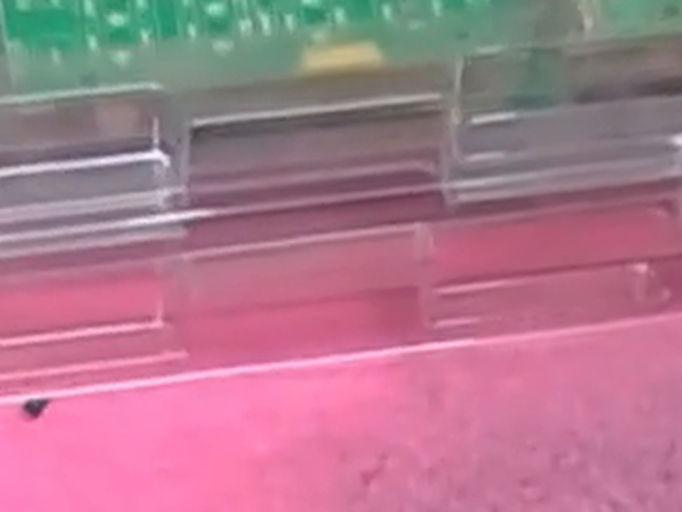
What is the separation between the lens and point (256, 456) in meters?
0.277

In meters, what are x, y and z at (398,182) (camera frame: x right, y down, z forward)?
(0.010, -0.013, 0.271)

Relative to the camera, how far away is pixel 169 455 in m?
0.276

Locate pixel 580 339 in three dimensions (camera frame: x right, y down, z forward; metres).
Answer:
(0.048, 0.017, 0.302)

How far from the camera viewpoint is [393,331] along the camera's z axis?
0.972 feet

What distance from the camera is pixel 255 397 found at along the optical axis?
0.286 meters

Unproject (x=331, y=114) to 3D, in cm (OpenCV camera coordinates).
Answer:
(-0.2, -2.4, 26.0)

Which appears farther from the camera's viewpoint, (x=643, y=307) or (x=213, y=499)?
(x=643, y=307)

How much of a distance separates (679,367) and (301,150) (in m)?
0.093

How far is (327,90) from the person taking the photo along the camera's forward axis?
0.277 metres

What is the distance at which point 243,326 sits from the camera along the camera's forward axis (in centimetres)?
28.9

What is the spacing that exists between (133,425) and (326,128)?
6.8 centimetres

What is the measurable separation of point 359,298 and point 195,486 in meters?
0.050

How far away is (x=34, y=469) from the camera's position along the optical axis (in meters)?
0.272

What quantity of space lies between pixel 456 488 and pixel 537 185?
2.31 inches

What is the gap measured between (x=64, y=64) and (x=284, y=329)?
66 millimetres

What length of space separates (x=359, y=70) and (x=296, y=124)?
26 mm

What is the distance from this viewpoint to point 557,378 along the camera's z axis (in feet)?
0.969

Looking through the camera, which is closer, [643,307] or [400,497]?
[400,497]

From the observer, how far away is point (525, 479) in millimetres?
279
